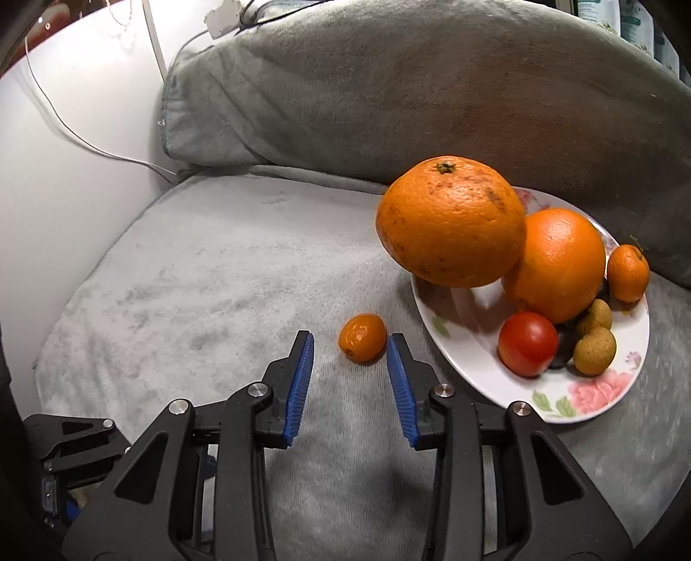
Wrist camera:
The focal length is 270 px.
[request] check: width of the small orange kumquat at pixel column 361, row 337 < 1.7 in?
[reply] yep
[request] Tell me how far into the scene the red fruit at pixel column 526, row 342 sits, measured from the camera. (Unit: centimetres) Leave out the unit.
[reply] 9.9
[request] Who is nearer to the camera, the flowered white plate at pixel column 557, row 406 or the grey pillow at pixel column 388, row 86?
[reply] flowered white plate
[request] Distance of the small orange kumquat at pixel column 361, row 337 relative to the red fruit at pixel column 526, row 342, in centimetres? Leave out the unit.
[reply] 8.3
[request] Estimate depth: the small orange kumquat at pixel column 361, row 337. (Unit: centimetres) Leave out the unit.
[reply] 13.6
